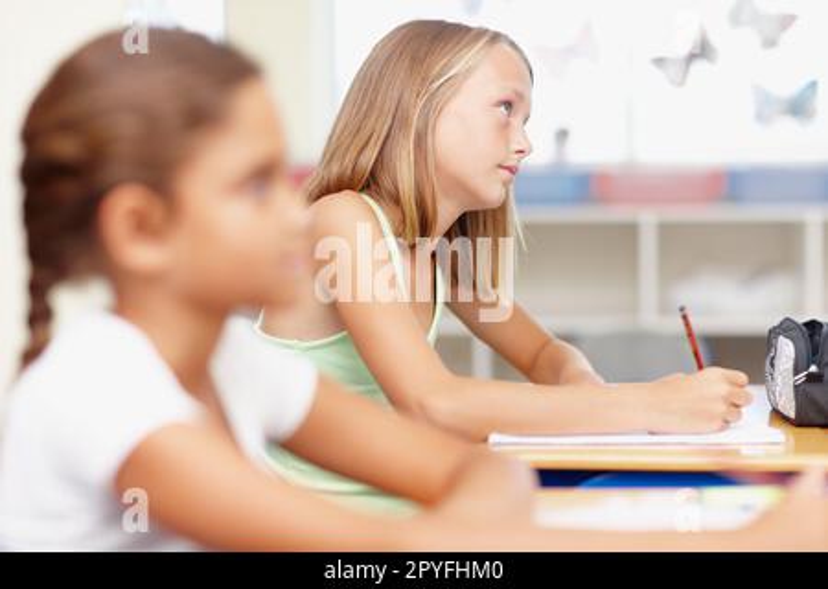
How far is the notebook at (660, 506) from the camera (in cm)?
190.3
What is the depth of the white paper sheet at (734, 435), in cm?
224.0
